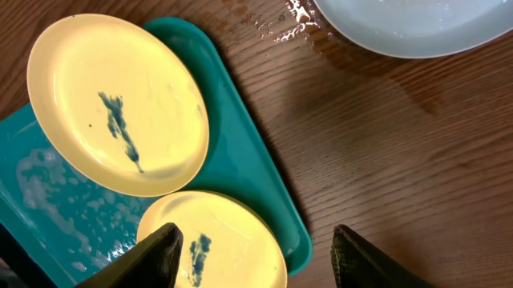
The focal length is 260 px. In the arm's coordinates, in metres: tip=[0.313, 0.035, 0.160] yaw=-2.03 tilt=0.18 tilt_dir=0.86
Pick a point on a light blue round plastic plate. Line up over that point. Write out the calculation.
Light blue round plastic plate: pixel (418, 23)
Where the gripper would land: (286, 115)
Gap right in the picture ≈ 0.098 m
Gap up in the picture ≈ 0.080 m
Picture right, in the arm's axes = (cos(yaw), sin(yaw)) = (cos(-2.03), sin(-2.03)) = (-0.443, -0.896)
Picture up, in the arm's axes = (-sin(yaw), cos(yaw)) = (0.896, -0.443)
Move = gap right * picture right + gap up * picture up = 0.098 * (-0.443, -0.896) + 0.080 * (0.896, -0.443) = (0.028, -0.123) m
New position = tip + move = (0.313, 0.035) + (0.028, -0.123) = (0.341, -0.088) m
Length of the move = sqrt(0.028^2 + (-0.123)^2) = 0.126 m
Lined up to begin with (within 0.02 m)? 0.126 >= 0.02, so no
